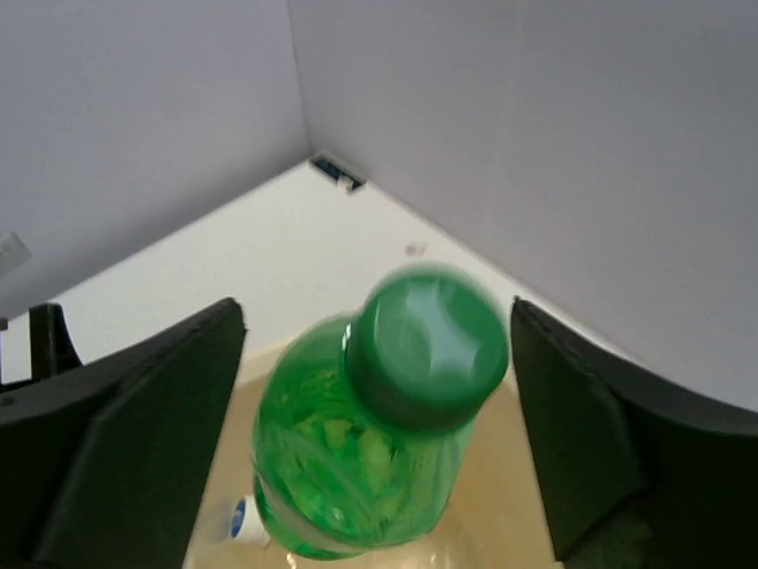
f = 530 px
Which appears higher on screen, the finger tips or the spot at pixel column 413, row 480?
The finger tips
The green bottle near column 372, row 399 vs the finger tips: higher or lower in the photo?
Lower
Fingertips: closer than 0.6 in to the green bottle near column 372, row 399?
Nope
